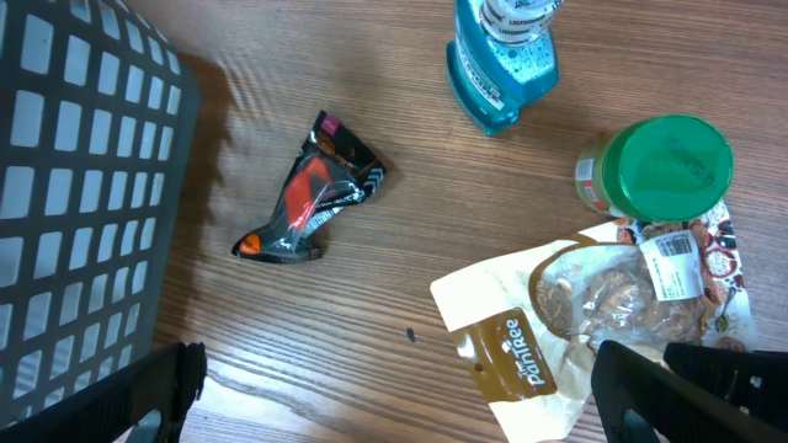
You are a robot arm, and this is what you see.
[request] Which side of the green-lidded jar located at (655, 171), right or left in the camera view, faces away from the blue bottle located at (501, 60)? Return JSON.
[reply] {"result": "right"}
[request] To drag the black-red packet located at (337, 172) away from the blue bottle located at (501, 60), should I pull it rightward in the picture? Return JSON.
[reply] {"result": "no"}
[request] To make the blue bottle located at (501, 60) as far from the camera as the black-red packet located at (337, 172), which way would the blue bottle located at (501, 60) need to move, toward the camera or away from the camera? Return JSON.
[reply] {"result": "away from the camera"}
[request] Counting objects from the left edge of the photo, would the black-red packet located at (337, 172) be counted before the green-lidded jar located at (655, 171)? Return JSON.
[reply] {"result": "yes"}
